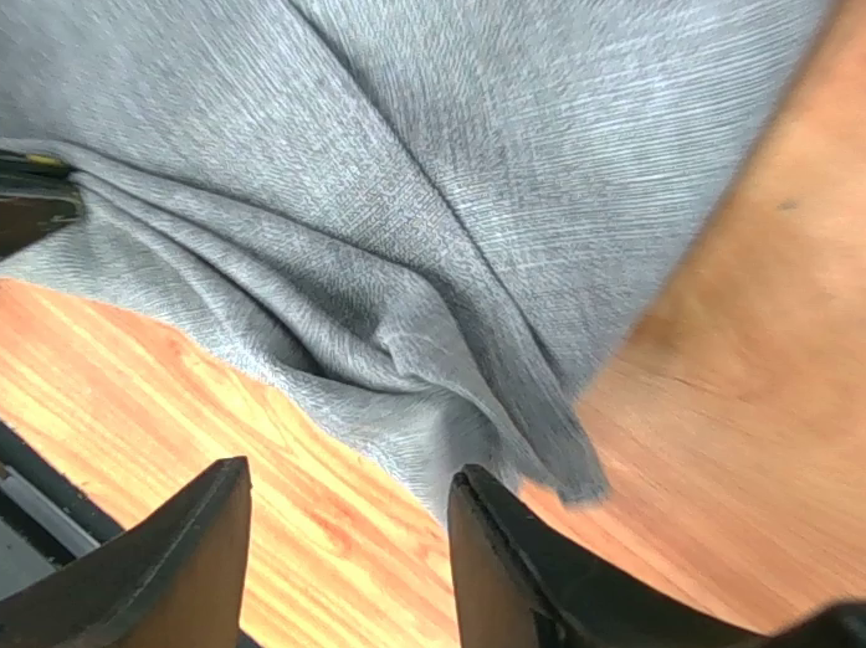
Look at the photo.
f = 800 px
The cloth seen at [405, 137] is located 8 cm from the end effector's fingertips.
